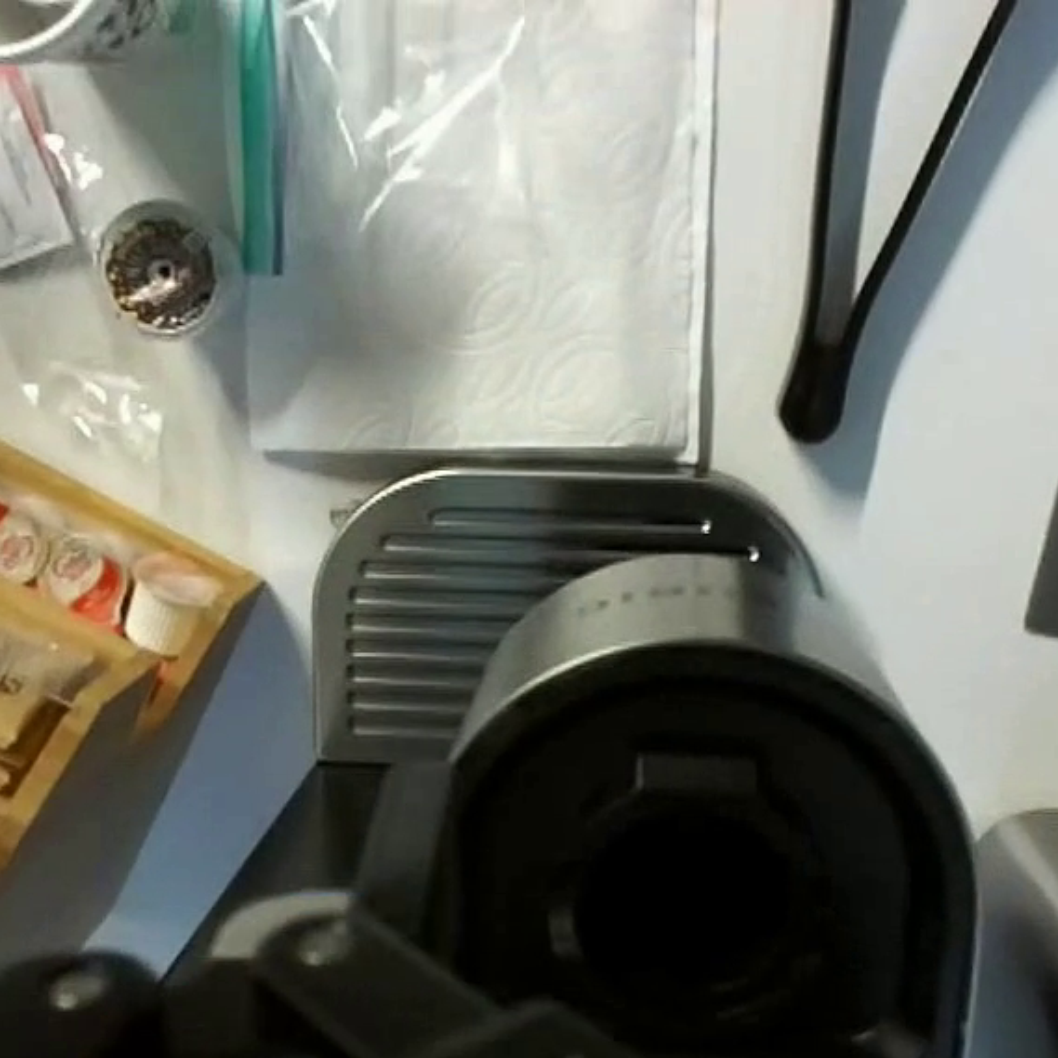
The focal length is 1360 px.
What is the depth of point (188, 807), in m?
0.586
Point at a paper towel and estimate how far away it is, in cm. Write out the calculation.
Position in the image: (475, 322)
Edge pixels: (286, 224), (708, 228)
Apparent span = sqrt((708 - 286)^2 + (228 - 224)^2) = 422 px
Actual span: about 15.7 cm
Depth = focal length * actual span / apparent span = 1360 * 15.7 / 422 = 50.6 cm
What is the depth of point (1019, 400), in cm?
52.4
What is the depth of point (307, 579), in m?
0.554
